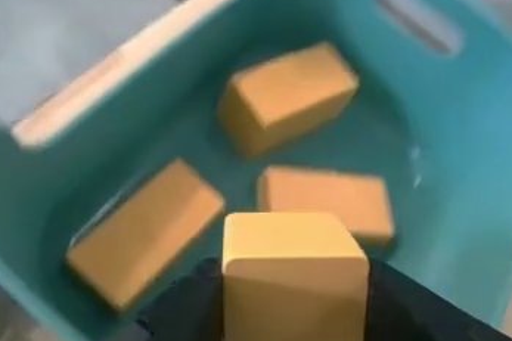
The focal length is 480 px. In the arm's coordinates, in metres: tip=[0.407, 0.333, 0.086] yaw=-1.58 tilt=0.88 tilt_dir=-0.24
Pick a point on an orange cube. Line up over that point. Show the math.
Orange cube: at (294, 293)
Going straight down, the gripper lands at: (293, 284)
Error right in the image ~ -0.005 m
Error up in the image ~ -0.007 m
Image right, in the arm's axes = (cos(yaw), sin(yaw)) = (cos(-1.58), sin(-1.58)) = (-0.009, -1.000)
Image up, in the arm's axes = (-sin(yaw), cos(yaw)) = (1.000, -0.009)
Move = error right * image right + error up * image up = -0.005 * (-0.009, -1.000) + (-0.007) * (1.000, -0.009) = (-0.007, 0.005) m
Target = tip + move = (0.407, 0.333) + (-0.007, 0.005) = (0.400, 0.338) m
Length of the move = sqrt((-0.007)**2 + 0.005**2) = 0.009 m
Already lined up (within 0.02 m)? 0.009 < 0.02, so yes
